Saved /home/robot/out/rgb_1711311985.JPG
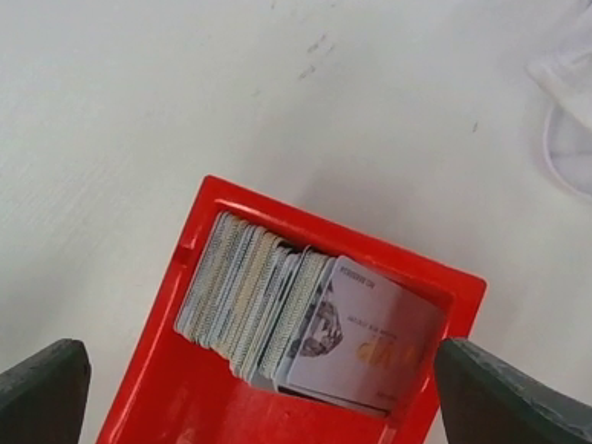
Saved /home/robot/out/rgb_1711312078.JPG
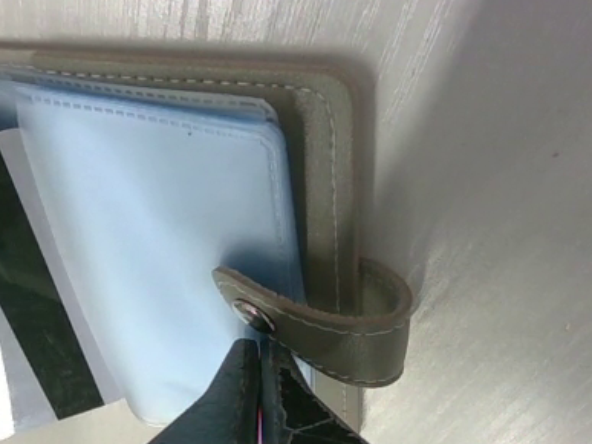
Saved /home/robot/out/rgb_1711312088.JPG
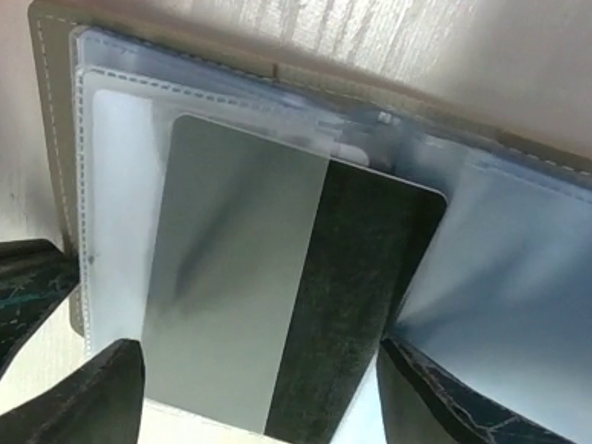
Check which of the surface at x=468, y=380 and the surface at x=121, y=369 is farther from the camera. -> the surface at x=468, y=380
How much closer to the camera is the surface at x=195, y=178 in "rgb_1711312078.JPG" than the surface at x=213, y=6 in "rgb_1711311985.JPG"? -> 0.250 m
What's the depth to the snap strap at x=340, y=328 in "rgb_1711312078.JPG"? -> about 0.118 m
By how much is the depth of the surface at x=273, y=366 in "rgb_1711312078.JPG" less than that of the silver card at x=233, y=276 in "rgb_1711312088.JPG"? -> 0.040 m
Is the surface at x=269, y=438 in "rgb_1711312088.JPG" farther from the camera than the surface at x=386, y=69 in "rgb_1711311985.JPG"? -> no
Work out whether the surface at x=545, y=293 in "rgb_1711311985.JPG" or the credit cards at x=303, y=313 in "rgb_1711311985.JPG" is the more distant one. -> the surface at x=545, y=293 in "rgb_1711311985.JPG"
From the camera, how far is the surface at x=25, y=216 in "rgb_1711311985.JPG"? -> about 0.367 m
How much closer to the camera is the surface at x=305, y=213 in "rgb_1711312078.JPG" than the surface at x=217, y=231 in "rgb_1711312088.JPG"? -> 0.034 m
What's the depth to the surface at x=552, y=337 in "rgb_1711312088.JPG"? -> about 0.137 m
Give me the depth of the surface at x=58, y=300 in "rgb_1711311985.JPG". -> about 0.356 m
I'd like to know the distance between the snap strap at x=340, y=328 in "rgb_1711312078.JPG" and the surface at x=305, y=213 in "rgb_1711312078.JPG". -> about 0.022 m
